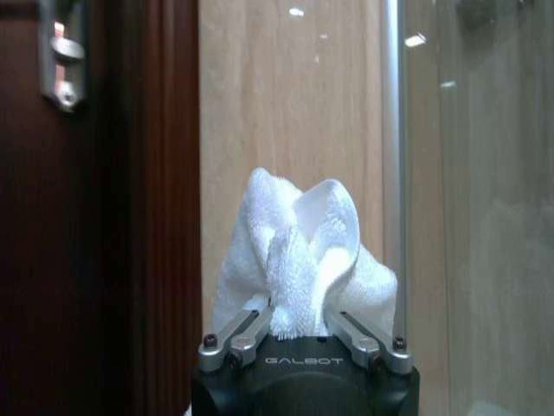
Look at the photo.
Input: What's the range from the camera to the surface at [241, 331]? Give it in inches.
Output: Somewhere near 6 in.
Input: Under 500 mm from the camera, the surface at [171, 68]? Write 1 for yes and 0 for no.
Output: 1
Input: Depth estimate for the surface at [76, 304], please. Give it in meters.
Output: It's roughly 0.36 m from the lens.
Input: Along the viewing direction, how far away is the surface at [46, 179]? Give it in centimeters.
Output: Roughly 35 cm.
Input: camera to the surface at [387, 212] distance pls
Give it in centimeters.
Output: It's about 69 cm away.
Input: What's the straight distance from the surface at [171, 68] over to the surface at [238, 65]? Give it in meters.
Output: approx 0.11 m
